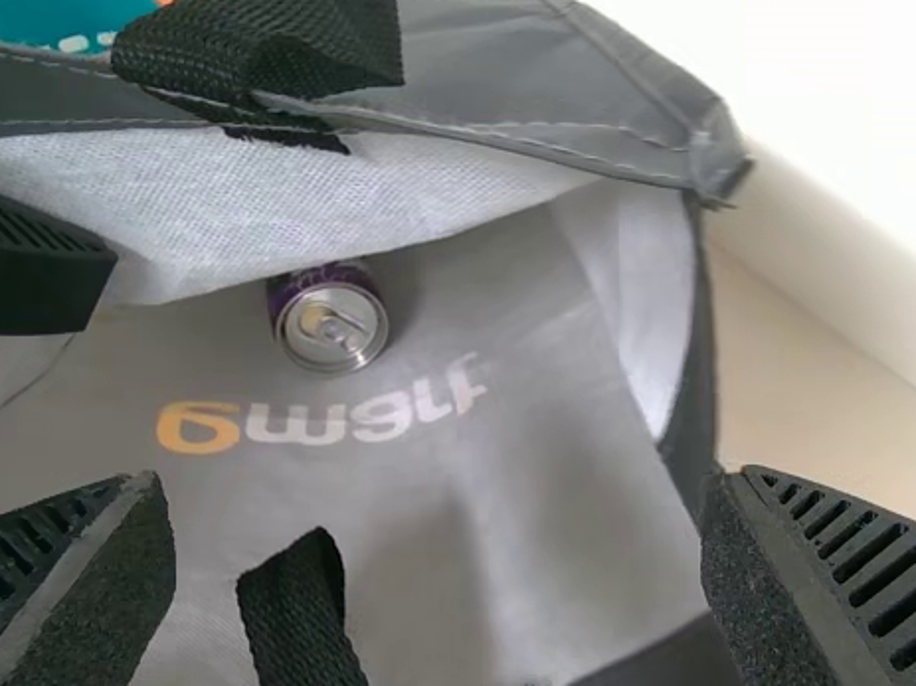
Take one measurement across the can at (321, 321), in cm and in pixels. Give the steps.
True size: about 5.5 cm
Opposite edges: (274, 333), (384, 307)
Apparent size = sqrt((384 - 274)^2 + (333 - 307)^2) = 113 px
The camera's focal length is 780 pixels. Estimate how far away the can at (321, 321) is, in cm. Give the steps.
Distance from the camera = focal length * true size / apparent size = 780 * 5.5 / 113 = 38.0 cm
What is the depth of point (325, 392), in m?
0.382
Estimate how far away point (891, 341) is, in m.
0.387
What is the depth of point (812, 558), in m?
0.091
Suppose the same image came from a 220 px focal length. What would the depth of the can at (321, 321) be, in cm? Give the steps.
Distance from the camera = focal length * true size / apparent size = 220 * 5.5 / 113 = 10.7 cm
